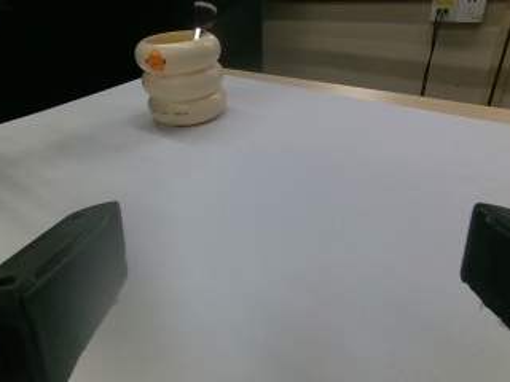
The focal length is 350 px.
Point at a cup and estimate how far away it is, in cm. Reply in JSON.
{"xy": [182, 77], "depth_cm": 39.9}
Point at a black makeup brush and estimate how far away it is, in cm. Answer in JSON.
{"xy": [201, 19], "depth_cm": 42.4}
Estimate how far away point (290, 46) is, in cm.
170.3
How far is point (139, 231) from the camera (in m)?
0.270
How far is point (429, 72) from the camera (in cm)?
139.6
